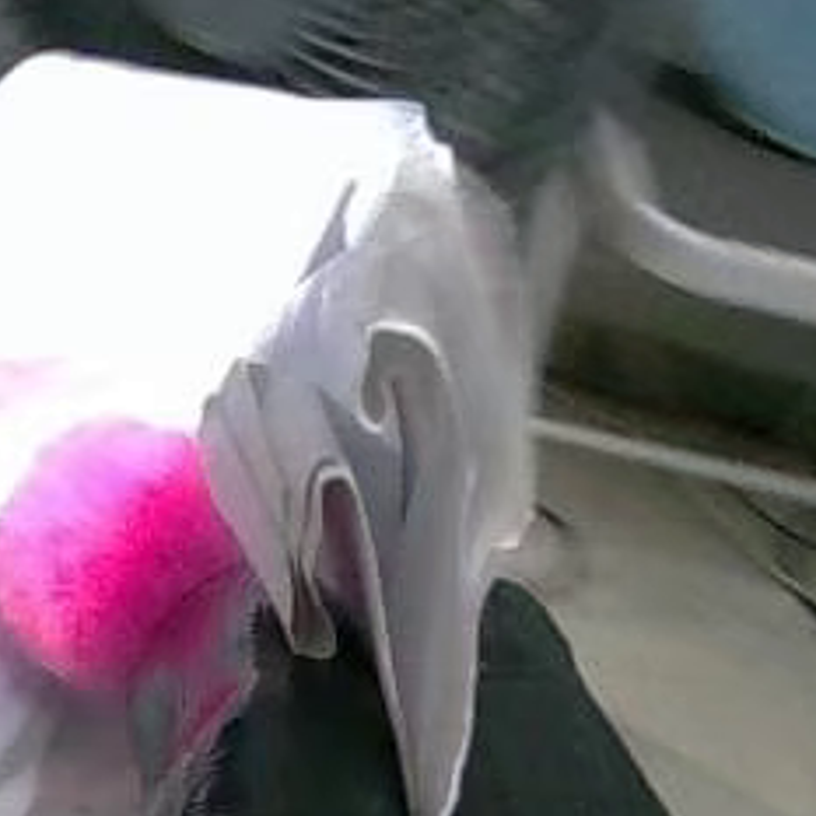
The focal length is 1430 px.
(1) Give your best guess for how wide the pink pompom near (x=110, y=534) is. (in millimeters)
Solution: The pink pompom near (x=110, y=534): about 21 mm.
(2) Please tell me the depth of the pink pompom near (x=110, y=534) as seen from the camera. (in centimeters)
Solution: I'd estimate 11.2 cm.
